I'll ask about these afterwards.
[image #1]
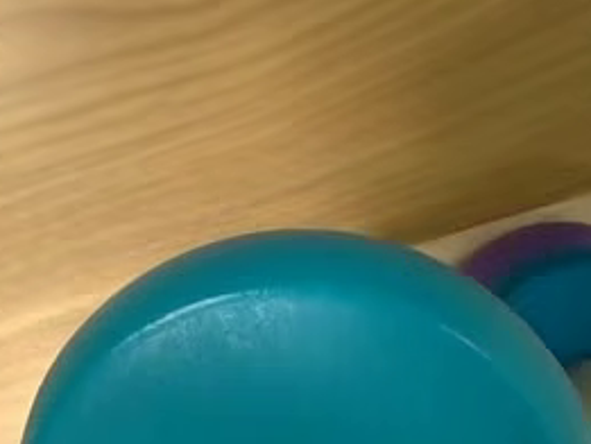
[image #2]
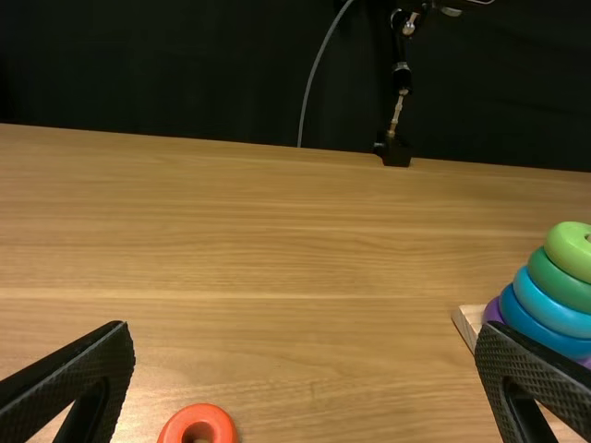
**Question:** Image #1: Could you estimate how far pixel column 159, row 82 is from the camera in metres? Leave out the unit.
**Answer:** 0.270

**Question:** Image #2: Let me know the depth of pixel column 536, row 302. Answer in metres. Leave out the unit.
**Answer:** 0.243

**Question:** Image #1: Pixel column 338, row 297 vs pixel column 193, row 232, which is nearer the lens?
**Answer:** pixel column 338, row 297

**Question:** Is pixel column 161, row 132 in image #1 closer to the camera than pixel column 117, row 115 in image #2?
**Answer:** Yes

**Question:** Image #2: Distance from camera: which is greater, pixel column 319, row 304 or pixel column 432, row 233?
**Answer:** pixel column 432, row 233

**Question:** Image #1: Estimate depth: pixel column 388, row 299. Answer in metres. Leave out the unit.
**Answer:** 0.078

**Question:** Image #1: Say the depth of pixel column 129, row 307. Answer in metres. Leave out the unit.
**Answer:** 0.083

